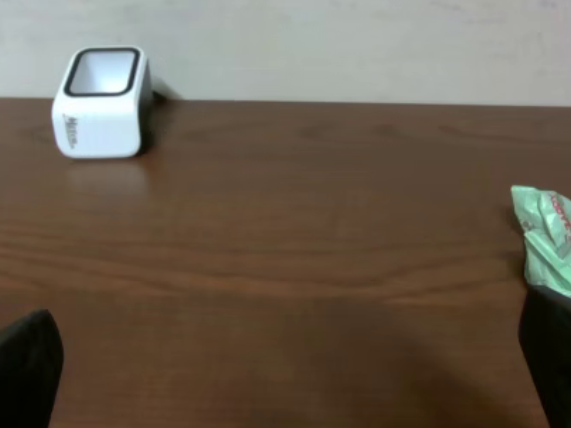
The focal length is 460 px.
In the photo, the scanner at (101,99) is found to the left of the gripper.
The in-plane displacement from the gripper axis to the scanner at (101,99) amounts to 17.6 centimeters left and 5.2 centimeters down.
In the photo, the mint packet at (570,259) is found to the right of the gripper.
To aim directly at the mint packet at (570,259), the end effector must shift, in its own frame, down.
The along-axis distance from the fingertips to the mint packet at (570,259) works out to 17.1 centimeters.
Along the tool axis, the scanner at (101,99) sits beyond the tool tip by 36.9 centimeters.
